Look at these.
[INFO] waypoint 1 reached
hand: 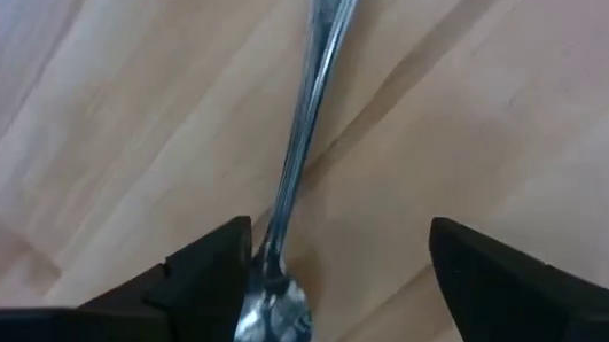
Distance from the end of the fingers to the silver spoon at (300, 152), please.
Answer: 0.028 metres
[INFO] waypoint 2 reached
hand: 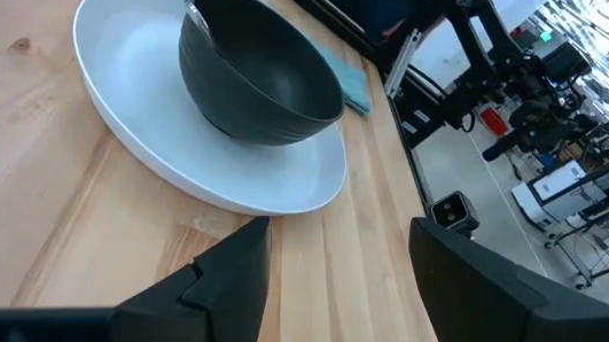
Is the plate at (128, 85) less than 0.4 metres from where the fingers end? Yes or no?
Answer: yes
